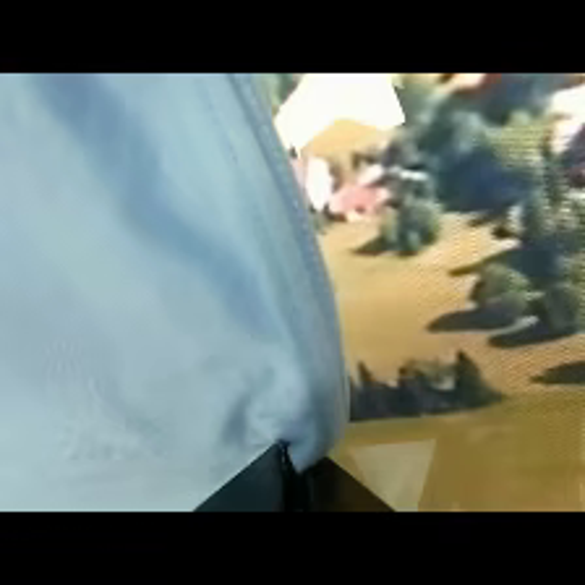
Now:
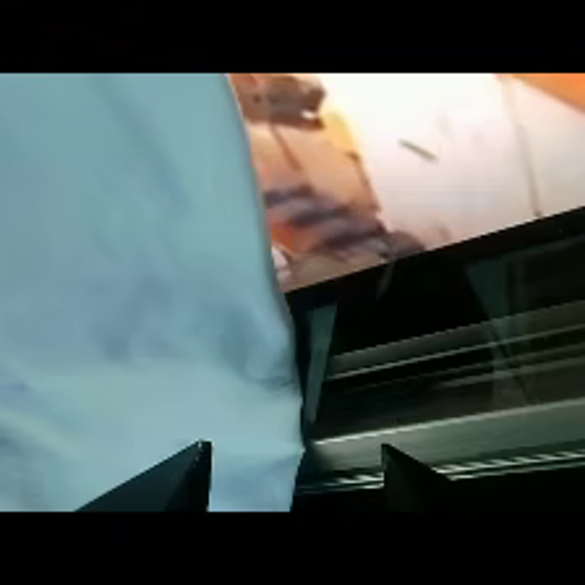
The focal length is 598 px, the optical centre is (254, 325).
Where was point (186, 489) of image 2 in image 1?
on the gripper
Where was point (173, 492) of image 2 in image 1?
on the gripper
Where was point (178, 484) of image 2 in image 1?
on the gripper
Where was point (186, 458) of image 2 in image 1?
on the gripper
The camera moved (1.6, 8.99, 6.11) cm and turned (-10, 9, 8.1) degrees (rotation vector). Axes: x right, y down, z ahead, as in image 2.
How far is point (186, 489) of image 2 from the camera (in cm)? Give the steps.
Match in image 1: it moves with the camera, so can't triangulate
Depth ≈ 14.0 cm
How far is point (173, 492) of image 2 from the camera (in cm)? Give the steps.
Match in image 1: it moves with the camera, so can't triangulate
Depth ≈ 13.1 cm
